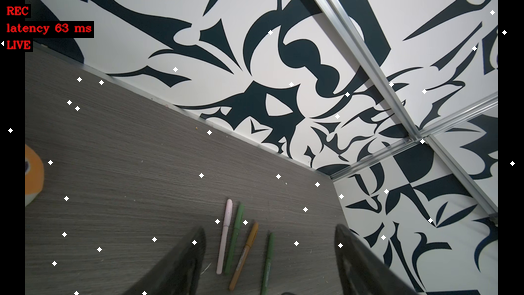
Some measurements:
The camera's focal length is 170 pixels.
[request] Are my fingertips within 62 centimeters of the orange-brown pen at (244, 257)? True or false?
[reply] true
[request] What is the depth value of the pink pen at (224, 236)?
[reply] 35.7 centimeters
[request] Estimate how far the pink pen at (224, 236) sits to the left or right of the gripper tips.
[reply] 8.9 centimeters left
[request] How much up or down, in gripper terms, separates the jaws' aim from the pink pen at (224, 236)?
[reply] 24.5 centimeters down
